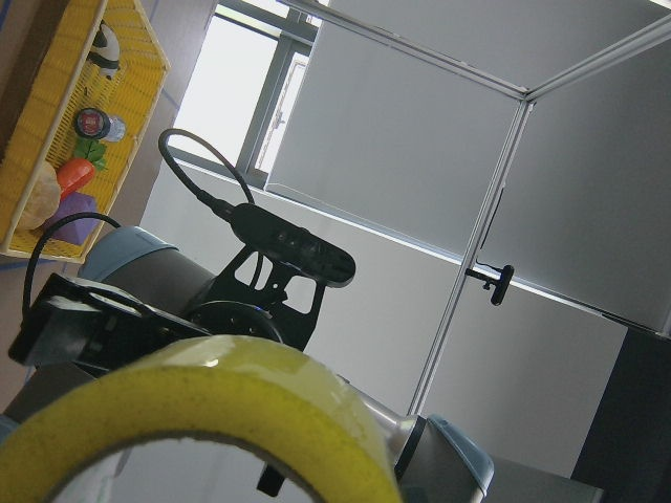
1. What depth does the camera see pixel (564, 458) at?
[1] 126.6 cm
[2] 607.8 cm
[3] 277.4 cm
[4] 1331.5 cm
3
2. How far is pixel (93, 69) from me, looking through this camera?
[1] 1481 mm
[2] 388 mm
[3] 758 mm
3
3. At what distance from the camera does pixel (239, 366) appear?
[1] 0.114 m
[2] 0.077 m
1
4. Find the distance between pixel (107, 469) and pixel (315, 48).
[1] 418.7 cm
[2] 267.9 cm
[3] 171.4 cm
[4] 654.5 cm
2
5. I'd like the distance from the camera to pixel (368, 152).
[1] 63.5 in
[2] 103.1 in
2
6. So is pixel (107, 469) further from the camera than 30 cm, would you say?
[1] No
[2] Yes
1
